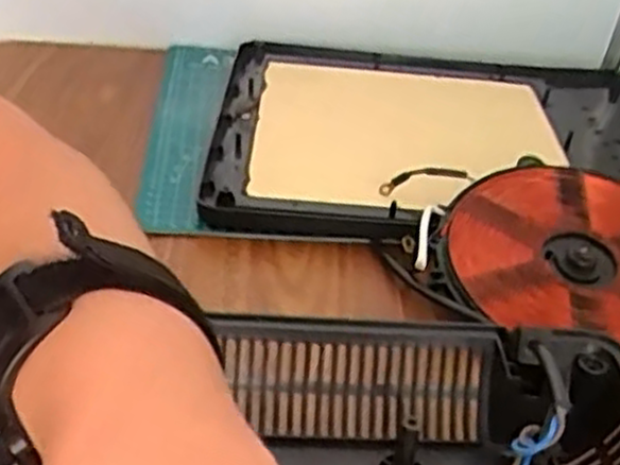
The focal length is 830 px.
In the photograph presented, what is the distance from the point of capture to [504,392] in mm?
356

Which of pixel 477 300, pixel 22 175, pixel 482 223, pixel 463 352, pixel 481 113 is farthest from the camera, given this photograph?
pixel 481 113

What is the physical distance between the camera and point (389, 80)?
2.351ft

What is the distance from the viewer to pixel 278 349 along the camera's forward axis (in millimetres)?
360

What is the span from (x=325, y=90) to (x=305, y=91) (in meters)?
0.019

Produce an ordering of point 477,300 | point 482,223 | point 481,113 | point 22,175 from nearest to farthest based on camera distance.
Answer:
1. point 22,175
2. point 477,300
3. point 482,223
4. point 481,113

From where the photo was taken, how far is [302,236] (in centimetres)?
50.5

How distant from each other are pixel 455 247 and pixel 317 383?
140mm

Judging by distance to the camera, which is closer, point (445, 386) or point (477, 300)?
point (445, 386)

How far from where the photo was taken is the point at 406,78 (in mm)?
716

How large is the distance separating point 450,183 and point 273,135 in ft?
0.752

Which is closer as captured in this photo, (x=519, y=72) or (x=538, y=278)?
(x=538, y=278)

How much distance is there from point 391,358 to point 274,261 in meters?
0.148

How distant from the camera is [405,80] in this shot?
0.712 meters

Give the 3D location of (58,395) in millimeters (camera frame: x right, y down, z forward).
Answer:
(-62, 40, 208)

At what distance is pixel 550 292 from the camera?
0.445 m

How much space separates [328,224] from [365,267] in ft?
0.119

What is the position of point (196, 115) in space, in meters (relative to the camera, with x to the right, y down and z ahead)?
(-0.092, -0.096, 0.682)

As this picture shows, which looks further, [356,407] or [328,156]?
[328,156]

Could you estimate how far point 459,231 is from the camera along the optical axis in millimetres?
471

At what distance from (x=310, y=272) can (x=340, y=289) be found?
0.021 metres

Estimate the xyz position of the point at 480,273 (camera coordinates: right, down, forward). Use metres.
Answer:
(0.093, 0.022, 0.450)

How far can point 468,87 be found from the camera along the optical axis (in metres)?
0.709
